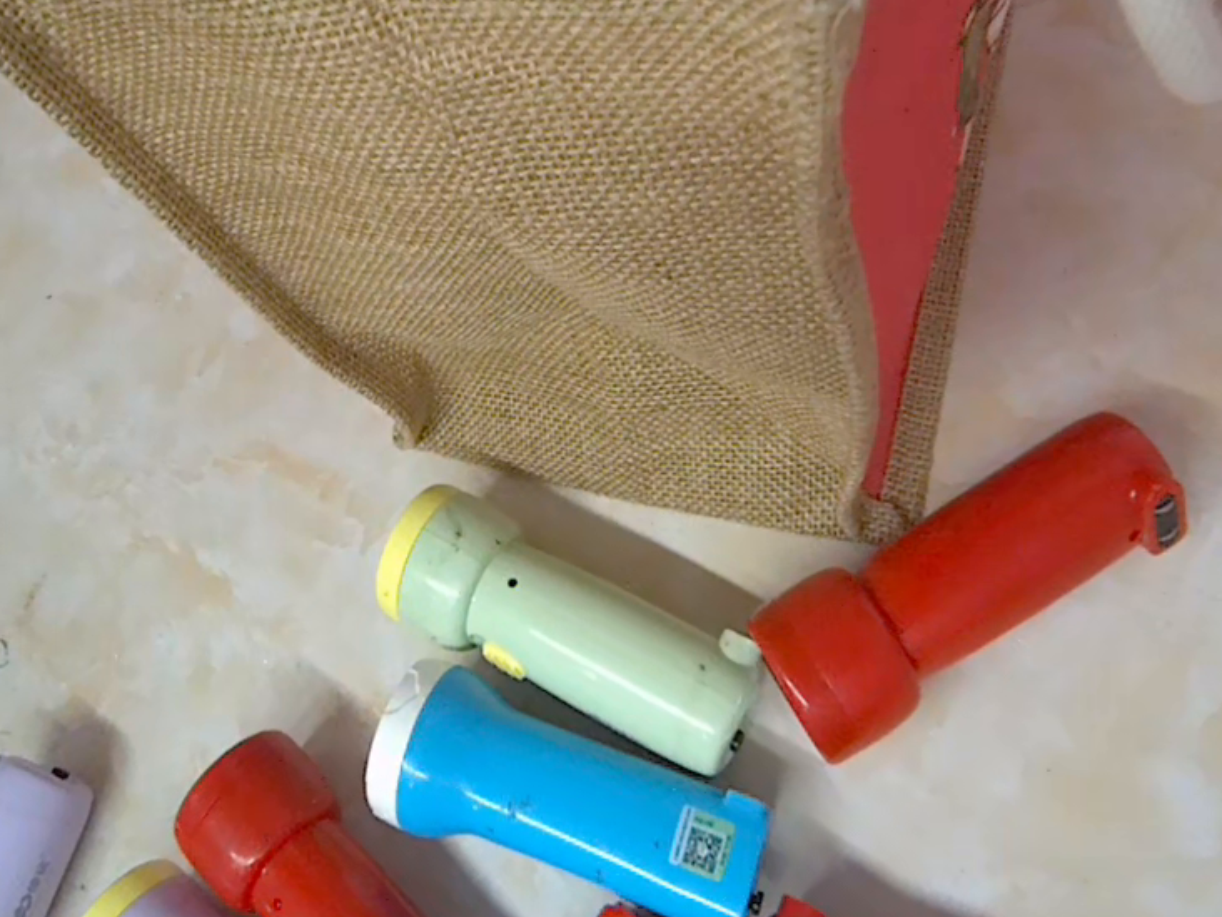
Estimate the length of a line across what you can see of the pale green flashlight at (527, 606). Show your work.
Real size: about 12.0 cm
Edges: (391, 536), (743, 718)
Apparent size = sqrt((743 - 391)^2 + (718 - 536)^2) = 396 px
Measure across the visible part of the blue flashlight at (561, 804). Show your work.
Real size: about 11.6 cm
Edges: (377, 726), (756, 888)
Apparent size = sqrt((756 - 377)^2 + (888 - 726)^2) = 412 px
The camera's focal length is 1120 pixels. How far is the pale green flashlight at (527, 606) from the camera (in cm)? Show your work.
Distance = focal length * real size / apparent size = 1120 * 12.0 / 396 = 33.9 cm
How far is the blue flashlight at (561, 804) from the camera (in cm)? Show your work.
Distance = focal length * real size / apparent size = 1120 * 11.6 / 412 = 31.5 cm
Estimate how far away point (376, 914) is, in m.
0.33
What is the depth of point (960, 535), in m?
0.31
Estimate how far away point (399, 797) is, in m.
0.33
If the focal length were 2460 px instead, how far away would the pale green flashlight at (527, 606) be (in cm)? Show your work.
Distance = focal length * real size / apparent size = 2460 * 12.0 / 396 = 74.5 cm
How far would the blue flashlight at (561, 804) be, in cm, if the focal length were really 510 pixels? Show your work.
Distance = focal length * real size / apparent size = 510 * 11.6 / 412 = 14.4 cm
